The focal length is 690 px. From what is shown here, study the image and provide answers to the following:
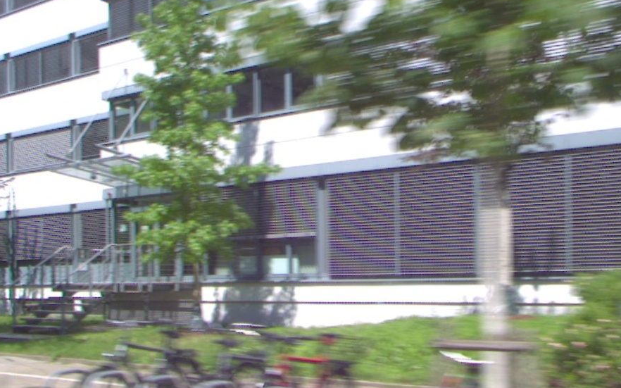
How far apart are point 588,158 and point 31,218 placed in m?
21.6

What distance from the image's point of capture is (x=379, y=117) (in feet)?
16.9

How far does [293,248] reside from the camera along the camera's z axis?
18761 millimetres

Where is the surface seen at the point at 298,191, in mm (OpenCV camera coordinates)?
(-291, -45, 18466)

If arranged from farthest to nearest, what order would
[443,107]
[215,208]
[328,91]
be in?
1. [215,208]
2. [443,107]
3. [328,91]

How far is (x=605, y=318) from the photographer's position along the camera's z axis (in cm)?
848

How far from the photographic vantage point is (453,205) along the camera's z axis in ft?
52.6

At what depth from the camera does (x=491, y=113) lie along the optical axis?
4.63 m

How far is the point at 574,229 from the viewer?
557 inches

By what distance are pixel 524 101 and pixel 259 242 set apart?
14742 mm

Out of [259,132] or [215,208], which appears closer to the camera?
[215,208]

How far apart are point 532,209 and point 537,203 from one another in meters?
0.17

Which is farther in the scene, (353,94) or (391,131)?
(391,131)

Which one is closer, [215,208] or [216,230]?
[216,230]

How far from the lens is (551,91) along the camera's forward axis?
171 inches

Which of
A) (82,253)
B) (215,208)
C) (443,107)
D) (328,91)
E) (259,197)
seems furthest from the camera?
(82,253)

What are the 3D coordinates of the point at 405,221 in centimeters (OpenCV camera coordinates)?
(230, 64, 1664)

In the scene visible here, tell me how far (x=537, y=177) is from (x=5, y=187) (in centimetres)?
2012

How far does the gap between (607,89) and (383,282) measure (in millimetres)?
12203

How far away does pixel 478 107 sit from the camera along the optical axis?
16.3 ft

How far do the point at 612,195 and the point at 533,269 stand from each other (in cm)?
218

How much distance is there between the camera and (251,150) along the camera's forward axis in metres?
19.2

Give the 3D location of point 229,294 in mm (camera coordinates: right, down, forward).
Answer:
(-2266, 2722, 19382)
